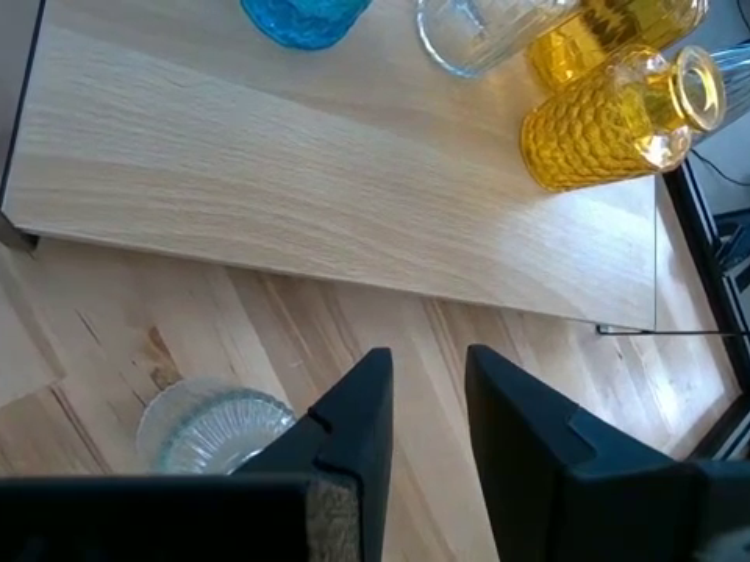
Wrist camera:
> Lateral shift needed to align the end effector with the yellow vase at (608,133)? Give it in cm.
11.0 to the right
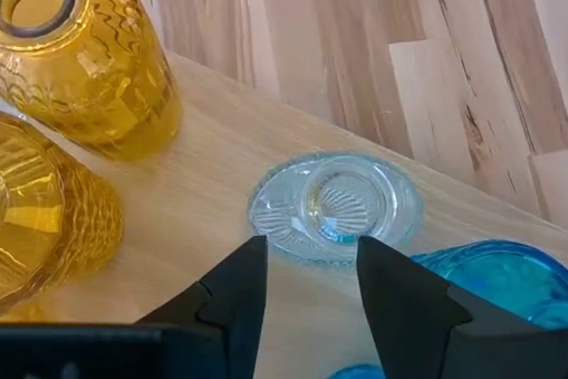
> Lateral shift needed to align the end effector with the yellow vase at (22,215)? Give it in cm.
9.0 to the left
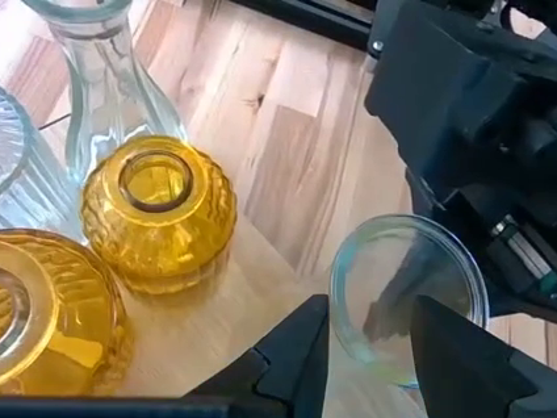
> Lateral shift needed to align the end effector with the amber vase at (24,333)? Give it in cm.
10.2 to the left
